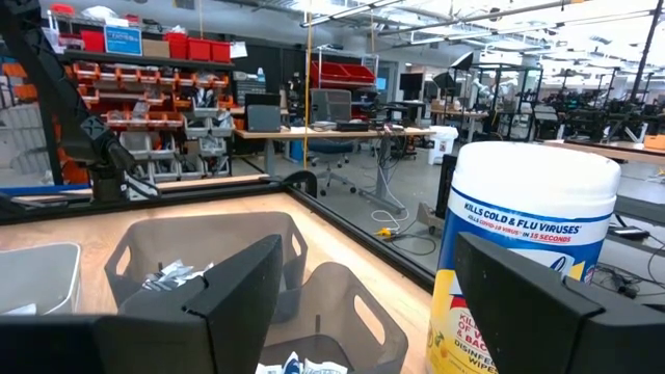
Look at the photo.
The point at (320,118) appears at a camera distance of 2.9 metres.
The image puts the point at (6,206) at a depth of 0.6 metres.
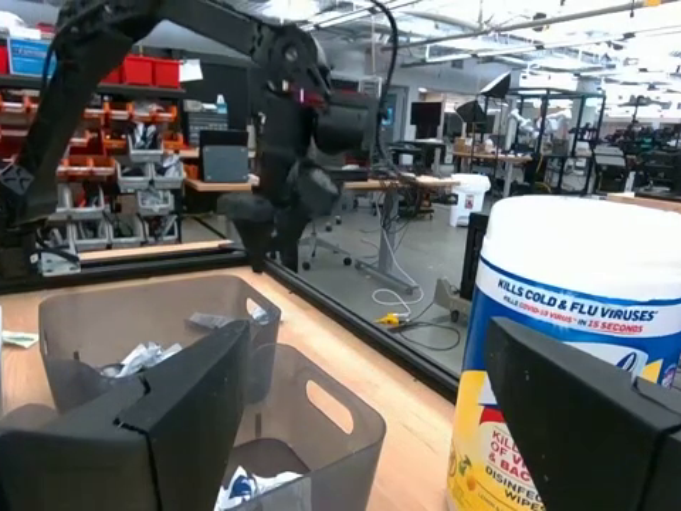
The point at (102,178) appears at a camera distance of 2.1 metres.
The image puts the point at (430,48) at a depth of 4.9 metres.
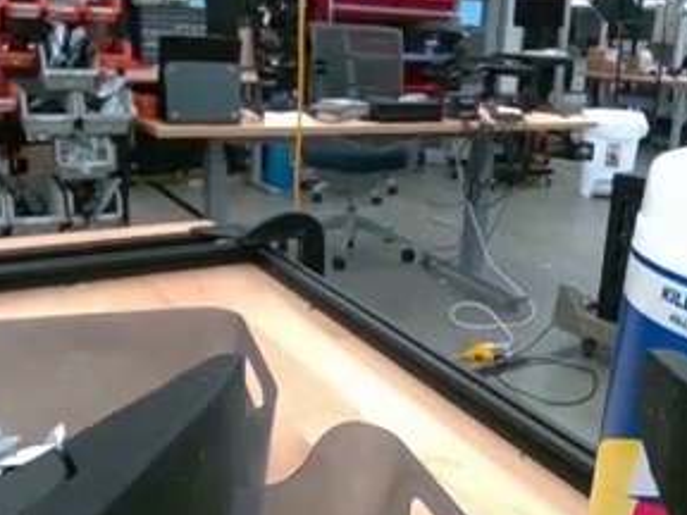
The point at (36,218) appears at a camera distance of 2.2 metres.
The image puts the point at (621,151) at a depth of 3.7 metres.
